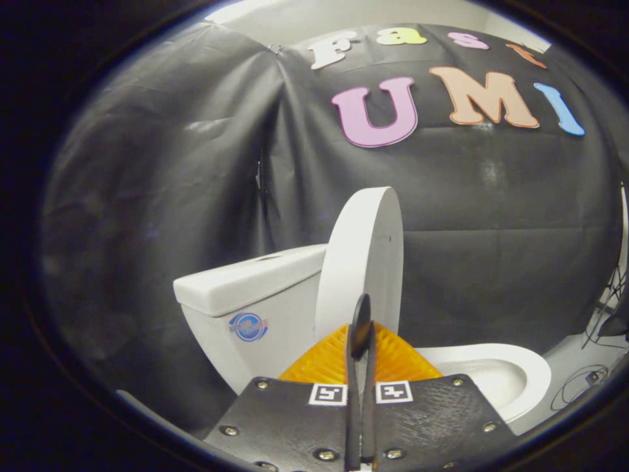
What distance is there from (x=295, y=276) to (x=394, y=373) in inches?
8.23

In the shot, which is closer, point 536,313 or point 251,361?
point 251,361

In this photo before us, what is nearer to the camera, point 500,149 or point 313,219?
point 500,149

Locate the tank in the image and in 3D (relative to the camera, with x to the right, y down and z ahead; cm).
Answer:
[251, 288], at (-6.8, 6.1, 21.2)

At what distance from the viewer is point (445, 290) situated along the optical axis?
0.549m

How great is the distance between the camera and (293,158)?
757 millimetres

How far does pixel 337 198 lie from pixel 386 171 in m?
0.205

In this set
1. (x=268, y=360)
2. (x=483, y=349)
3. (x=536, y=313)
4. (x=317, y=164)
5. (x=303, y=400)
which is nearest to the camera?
(x=303, y=400)

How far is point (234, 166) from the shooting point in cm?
63.4

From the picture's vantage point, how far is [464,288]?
1.675 feet

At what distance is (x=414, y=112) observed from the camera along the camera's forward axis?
546mm

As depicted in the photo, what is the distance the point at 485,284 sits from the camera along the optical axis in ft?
1.543

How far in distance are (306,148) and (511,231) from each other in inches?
30.86

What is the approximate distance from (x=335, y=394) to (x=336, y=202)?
28.30 inches

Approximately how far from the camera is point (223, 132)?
1.994ft

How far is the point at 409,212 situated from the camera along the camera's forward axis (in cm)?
60.1

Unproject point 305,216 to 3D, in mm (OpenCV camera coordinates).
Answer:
(-33, -80, 775)

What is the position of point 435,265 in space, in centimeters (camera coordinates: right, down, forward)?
(35.8, 10.0, 56.3)
